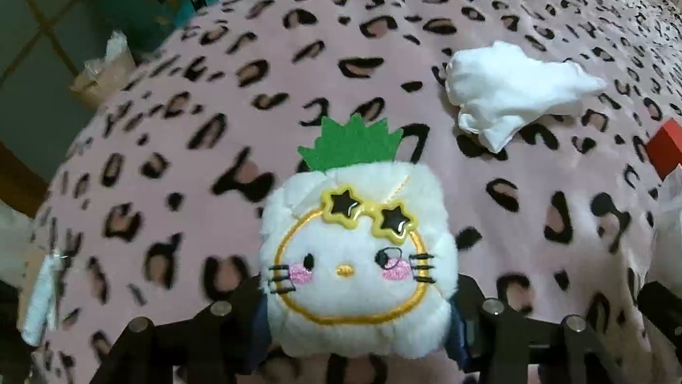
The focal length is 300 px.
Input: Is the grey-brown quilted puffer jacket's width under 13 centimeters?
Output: This image doesn't seem to have a grey-brown quilted puffer jacket in it.
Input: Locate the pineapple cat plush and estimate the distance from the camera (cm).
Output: (355,255), 8.0 centimeters
